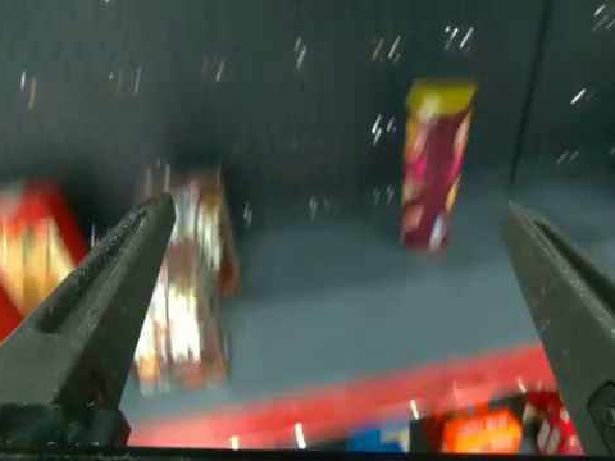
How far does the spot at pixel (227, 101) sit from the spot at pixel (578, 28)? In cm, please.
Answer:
About 45.0 cm
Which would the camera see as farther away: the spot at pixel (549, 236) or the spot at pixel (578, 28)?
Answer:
The spot at pixel (578, 28)
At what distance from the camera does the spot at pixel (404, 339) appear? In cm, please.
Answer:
About 43.6 cm
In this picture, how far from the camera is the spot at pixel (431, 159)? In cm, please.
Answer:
About 45.7 cm
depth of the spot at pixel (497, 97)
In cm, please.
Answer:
About 56.6 cm
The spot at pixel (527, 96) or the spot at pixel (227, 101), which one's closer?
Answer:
The spot at pixel (227, 101)
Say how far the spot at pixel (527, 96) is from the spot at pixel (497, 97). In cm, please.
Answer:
About 4.6 cm
